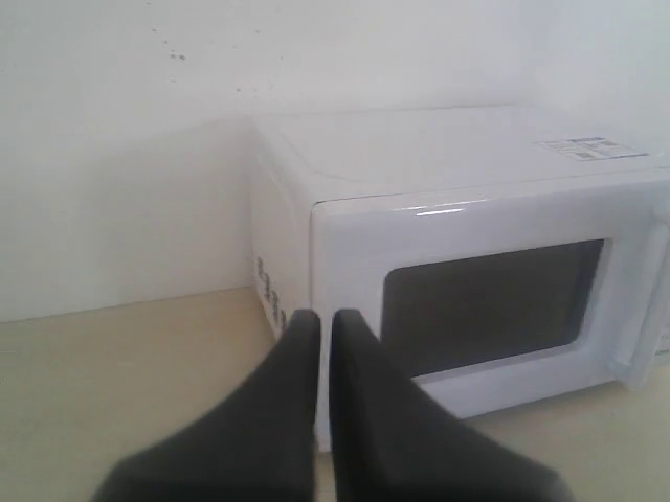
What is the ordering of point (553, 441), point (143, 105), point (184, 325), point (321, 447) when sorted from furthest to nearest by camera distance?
point (184, 325), point (143, 105), point (553, 441), point (321, 447)

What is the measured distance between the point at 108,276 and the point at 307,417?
0.638 meters

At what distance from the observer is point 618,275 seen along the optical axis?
1.608 feet

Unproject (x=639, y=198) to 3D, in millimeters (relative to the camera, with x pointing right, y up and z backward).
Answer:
(267, 26, -454)

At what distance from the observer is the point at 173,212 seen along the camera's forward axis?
0.634 metres

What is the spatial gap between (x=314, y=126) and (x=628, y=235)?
329 millimetres

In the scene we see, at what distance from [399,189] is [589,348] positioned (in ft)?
0.943

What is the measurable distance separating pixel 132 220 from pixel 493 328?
16.84 inches

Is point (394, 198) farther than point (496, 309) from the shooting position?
No

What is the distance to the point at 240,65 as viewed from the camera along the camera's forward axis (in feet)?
1.905

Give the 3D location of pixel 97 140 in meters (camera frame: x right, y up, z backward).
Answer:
(-0.258, 0.096, -0.570)

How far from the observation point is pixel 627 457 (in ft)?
1.600

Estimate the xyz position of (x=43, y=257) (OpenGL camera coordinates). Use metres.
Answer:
(-0.339, -0.035, -0.610)

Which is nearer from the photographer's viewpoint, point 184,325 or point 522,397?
point 522,397

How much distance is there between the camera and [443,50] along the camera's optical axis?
0.651 meters

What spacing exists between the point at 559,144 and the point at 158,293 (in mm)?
516

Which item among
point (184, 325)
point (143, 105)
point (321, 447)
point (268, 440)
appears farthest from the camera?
point (184, 325)

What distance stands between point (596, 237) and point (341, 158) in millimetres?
236

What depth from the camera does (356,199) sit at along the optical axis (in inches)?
15.43

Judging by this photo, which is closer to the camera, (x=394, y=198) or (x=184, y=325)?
(x=394, y=198)

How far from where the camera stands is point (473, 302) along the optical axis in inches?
17.86

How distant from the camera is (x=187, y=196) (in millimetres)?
630

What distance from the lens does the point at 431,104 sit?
681 millimetres
